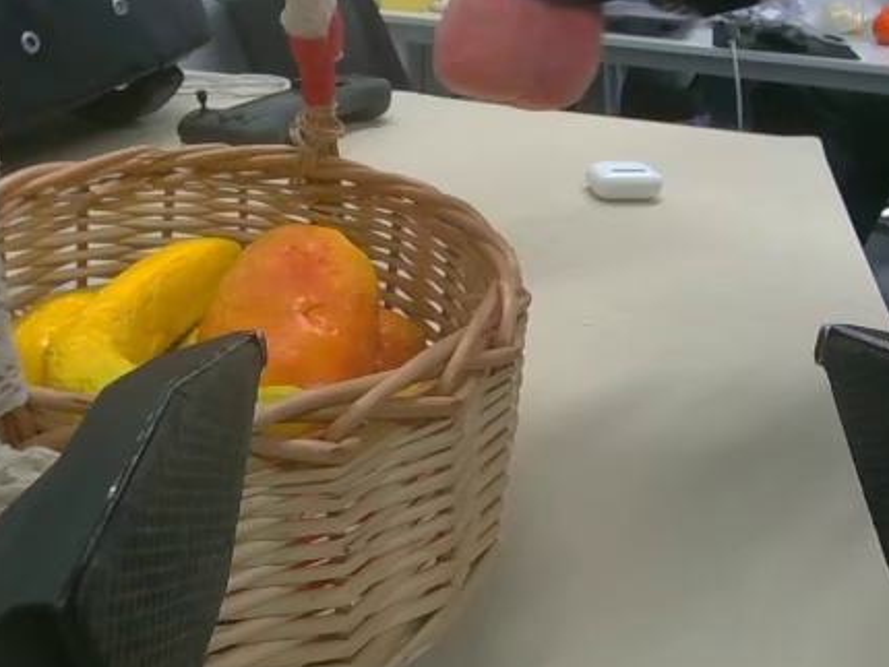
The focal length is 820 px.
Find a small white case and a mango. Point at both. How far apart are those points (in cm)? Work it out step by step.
Small white case: at (612, 180), depth ≈ 60.4 cm
Mango: at (300, 288), depth ≈ 26.1 cm
Offset across the image ≈ 18.8 cm
Depth offset = 60.4 - 26.1 = 34.3 cm
Total distance = sqrt(offset across the image^2 + depth offset^2) = sqrt(18.8^2 + 34.3^2) = 39.1 cm
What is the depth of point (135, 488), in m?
0.065
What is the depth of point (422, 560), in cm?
21.8
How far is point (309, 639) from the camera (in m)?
0.200
